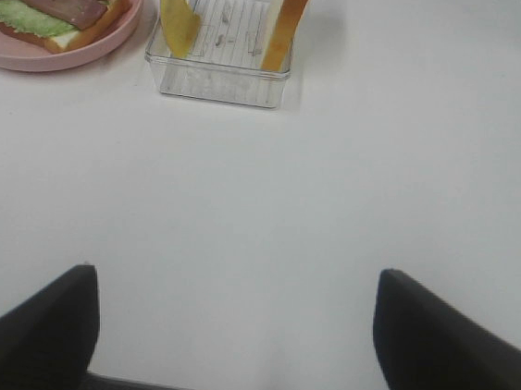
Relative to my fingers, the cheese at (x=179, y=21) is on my left.
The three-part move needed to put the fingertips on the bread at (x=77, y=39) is 153 millimeters left, 39 millimeters up and 378 millimeters forward.
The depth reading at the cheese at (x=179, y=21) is 473 millimeters.
